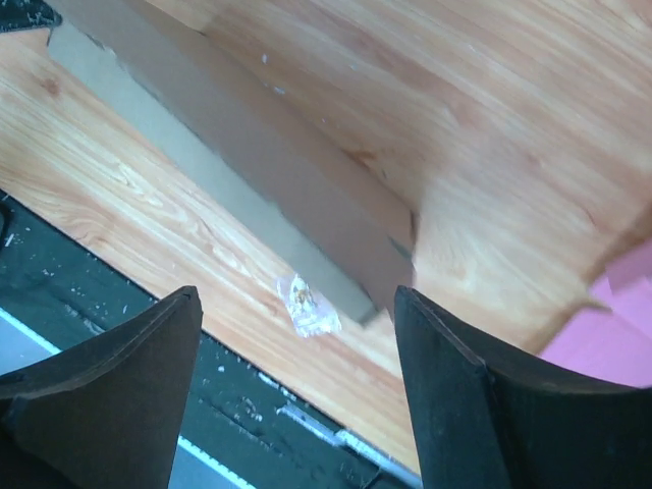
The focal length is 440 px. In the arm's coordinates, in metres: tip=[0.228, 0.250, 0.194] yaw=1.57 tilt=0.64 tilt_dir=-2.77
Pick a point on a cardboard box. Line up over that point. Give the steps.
Cardboard box: pixel (315, 206)
Where the gripper would land: (308, 258)
Gap right in the image ≈ 0.002 m
Gap up in the image ≈ 0.021 m
Image right, in the arm's axes = (cos(yaw), sin(yaw)) = (cos(1.57), sin(1.57)) = (0.001, 1.000)
Image up, in the arm's axes = (-sin(yaw), cos(yaw)) = (-1.000, 0.001)
Move = gap right × image right + gap up × image up = 0.002 × (0.001, 1.000) + 0.021 × (-1.000, 0.001) = (-0.021, 0.002) m
New position = tip + move = (0.228, 0.250) + (-0.021, 0.002) = (0.207, 0.252) m
Length of the move = √((-0.021)² + 0.002²) = 0.021 m
Lined up before the move (within 0.02 m)? 0.021 ≥ 0.02, so no
